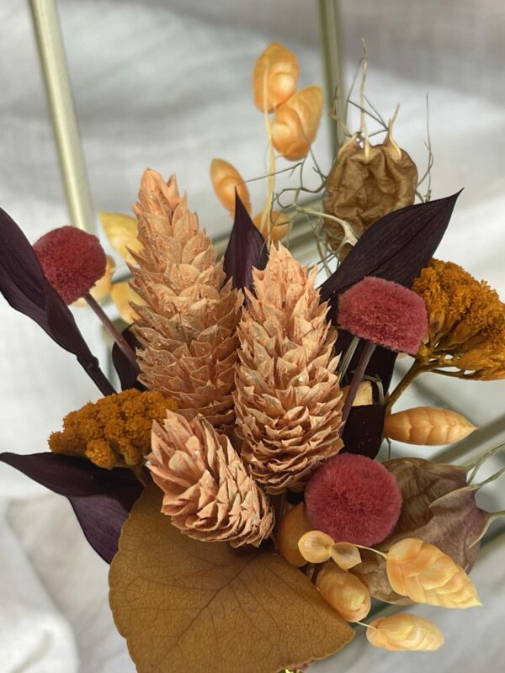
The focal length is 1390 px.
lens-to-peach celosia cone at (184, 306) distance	8.3 inches
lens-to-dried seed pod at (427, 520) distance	8.7 inches
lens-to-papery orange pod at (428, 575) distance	8.2 inches
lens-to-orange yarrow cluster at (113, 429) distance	8.2 inches
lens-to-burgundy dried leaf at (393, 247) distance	9.0 inches
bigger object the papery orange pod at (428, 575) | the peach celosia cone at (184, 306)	the peach celosia cone
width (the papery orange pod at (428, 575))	0.3 inches
